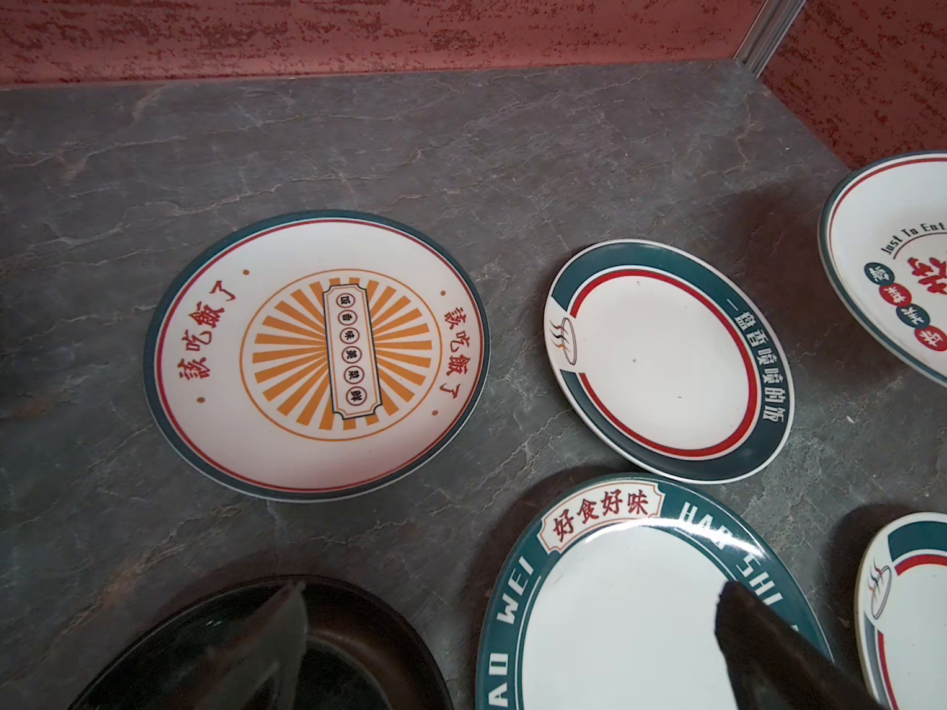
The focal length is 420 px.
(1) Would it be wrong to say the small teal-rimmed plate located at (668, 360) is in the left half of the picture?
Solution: yes
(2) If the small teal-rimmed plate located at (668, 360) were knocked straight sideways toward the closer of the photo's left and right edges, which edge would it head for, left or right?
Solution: right
